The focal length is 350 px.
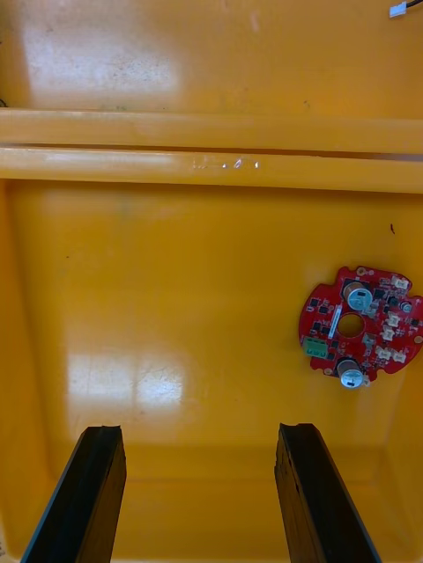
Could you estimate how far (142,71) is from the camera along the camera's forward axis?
209mm

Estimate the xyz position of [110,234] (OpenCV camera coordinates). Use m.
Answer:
(-0.065, -0.027, 0.242)

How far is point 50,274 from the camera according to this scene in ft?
0.827

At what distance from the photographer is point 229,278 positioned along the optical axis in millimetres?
254

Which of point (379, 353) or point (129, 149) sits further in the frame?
point (379, 353)

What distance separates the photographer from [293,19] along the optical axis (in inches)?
7.90

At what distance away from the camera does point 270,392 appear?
0.288 m

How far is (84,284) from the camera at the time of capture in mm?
255

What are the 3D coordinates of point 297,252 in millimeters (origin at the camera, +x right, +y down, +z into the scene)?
(67, -14, 247)

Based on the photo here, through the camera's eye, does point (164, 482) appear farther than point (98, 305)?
Yes

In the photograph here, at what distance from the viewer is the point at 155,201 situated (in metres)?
0.235

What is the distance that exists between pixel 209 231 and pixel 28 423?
20.9 centimetres

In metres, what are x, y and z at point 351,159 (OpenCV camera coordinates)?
(0.072, -0.055, 0.166)

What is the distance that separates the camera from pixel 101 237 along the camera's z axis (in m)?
0.243

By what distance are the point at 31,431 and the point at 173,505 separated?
0.138 m

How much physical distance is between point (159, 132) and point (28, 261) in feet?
0.489

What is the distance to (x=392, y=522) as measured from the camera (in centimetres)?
28.9

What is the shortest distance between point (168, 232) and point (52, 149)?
0.317 ft

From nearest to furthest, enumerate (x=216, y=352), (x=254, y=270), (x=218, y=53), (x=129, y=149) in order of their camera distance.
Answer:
(x=129, y=149) < (x=218, y=53) < (x=254, y=270) < (x=216, y=352)

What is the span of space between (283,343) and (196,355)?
0.228ft

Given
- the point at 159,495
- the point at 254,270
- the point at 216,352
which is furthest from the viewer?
the point at 159,495

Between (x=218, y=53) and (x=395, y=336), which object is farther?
(x=395, y=336)

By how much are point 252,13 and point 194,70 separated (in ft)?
0.149
